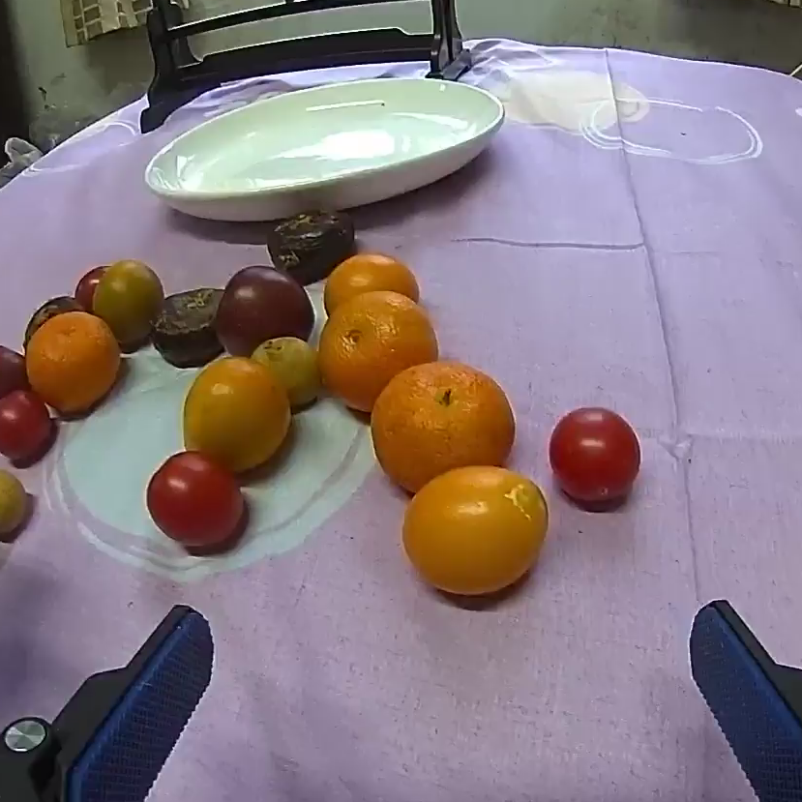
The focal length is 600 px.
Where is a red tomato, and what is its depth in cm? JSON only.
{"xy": [593, 448], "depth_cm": 17.5}
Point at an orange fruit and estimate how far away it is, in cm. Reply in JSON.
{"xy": [437, 417], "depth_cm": 17.4}
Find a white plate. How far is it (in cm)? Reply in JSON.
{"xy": [356, 142], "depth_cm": 41.4}
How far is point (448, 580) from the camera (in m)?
0.154
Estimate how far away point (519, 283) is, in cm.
27.3
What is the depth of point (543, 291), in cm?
26.8
